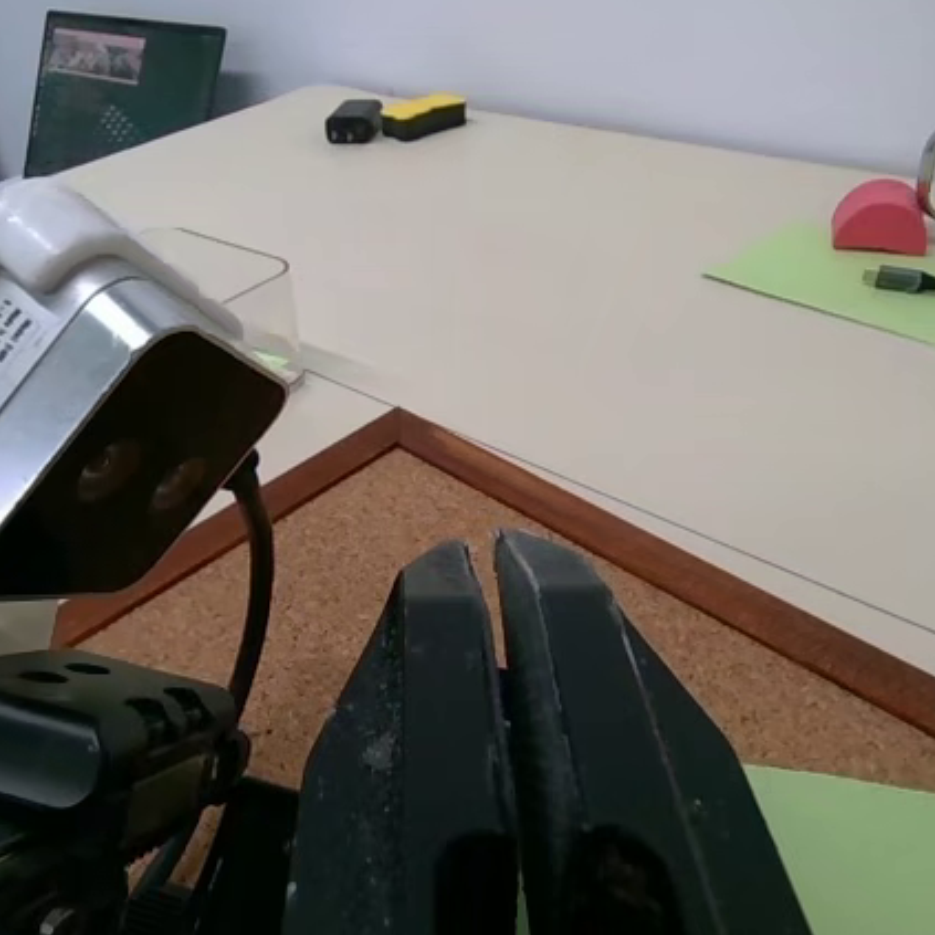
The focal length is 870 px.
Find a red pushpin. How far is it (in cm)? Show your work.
Location: (880, 215)
Opposite edges: (878, 249), (884, 179)
Size in pixels = √((884 − 878)² + (249 − 179)²) = 70 px
Actual size ≈ 3.9 cm
Depth = focal length × actual size ÷ size in pixels = 870 × 3.9 ÷ 70 = 48.5 cm
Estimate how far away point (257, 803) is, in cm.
13.8
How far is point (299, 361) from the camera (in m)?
0.405
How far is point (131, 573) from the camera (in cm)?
12.0
